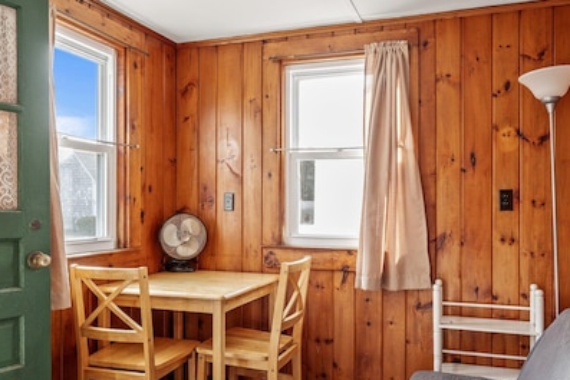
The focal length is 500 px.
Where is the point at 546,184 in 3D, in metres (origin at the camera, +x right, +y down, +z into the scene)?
(1.40, -0.03, 2.61)

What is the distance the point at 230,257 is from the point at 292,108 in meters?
1.04

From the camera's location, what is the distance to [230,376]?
300 centimetres

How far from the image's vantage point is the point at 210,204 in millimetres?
3308

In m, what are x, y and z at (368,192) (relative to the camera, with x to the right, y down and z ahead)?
(0.48, 0.02, 2.83)

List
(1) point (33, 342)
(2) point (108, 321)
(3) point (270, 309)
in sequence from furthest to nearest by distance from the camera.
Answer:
(3) point (270, 309) > (2) point (108, 321) > (1) point (33, 342)

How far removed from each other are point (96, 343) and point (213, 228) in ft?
3.23

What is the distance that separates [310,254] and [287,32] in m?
1.38

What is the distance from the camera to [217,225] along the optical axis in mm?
3282

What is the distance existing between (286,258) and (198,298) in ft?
2.80

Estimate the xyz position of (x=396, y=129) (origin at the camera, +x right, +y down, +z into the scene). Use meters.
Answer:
(0.64, -0.34, 2.81)

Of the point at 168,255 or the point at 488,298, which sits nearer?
the point at 488,298

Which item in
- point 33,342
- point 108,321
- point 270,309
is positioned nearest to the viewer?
point 33,342

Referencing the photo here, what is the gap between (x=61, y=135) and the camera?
2.61 meters

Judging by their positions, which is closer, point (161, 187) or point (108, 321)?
point (108, 321)

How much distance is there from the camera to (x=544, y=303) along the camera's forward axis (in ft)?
8.47

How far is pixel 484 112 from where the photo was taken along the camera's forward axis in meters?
2.72

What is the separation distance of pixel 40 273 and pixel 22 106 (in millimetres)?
661

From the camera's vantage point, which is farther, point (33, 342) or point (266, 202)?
point (266, 202)

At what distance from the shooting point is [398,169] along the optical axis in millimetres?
2785

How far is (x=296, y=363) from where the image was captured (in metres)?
2.77

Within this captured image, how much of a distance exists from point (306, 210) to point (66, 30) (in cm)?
166

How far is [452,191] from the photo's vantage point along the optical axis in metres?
2.76
